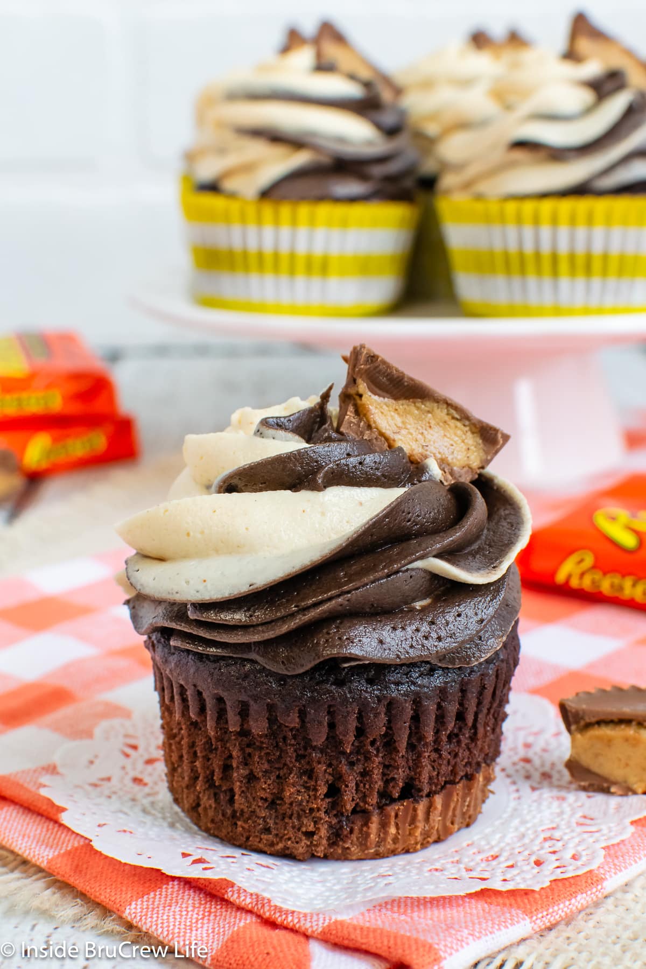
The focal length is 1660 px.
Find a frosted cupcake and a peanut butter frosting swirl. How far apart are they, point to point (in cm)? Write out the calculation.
Frosted cupcake: at (332, 618), depth ≈ 27.4 cm
Peanut butter frosting swirl: at (328, 552), depth ≈ 27.5 cm
Difference in the image plane ≈ 1.1 cm
Depth difference = 27.5 - 27.4 = 0.1 cm
Total distance = sqrt(difference in the image plane^2 + depth difference^2) = sqrt(1.1^2 + 0.1^2) = 1.1 cm
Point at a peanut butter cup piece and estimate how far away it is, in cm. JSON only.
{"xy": [413, 418], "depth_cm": 29.9}
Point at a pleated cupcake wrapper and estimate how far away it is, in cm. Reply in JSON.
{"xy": [296, 253], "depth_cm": 48.3}
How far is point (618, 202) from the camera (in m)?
0.452
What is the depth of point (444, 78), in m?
0.493
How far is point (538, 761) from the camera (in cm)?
31.8
